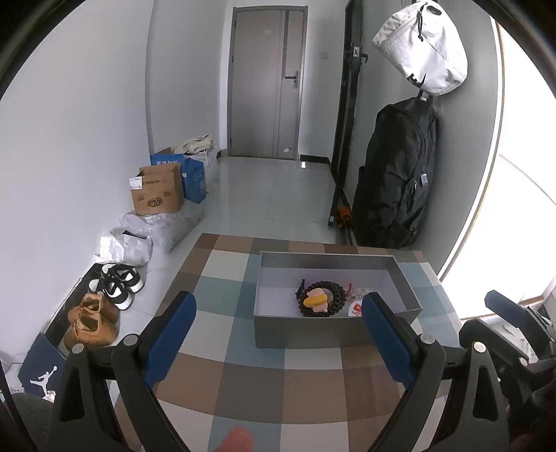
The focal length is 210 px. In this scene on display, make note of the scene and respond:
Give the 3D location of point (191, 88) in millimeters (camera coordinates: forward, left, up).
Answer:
(1352, 710, 1222)

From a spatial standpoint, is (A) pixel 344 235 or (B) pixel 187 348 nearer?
(B) pixel 187 348

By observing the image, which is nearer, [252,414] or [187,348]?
[252,414]

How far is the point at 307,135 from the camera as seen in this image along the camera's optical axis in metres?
2.226

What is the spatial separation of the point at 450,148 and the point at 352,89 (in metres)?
0.618

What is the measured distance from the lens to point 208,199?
144.4 cm

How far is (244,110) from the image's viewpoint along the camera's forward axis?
2.110 m

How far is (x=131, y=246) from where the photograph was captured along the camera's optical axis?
32.60 inches

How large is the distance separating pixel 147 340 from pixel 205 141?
4.708 ft

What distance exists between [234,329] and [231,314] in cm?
2.2

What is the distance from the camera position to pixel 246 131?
88.87 inches

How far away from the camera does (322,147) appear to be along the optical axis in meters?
2.284

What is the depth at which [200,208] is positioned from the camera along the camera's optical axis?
1.188 meters

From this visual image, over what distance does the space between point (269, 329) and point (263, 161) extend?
7.613 feet

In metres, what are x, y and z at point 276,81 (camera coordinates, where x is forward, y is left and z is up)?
(1.888, 0.015, 1.693)

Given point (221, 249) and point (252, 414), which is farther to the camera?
point (221, 249)

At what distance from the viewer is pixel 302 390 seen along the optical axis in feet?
0.561

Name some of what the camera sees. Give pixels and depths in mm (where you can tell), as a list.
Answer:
- grey floor (271,188): 1665 mm
- grey open box (278,329): 188 mm
- black braided ring (339,294)
- closed door (264,80): 1888 mm
- checked tablecloth (278,393): 169 mm
- black backpack (396,174): 441 mm
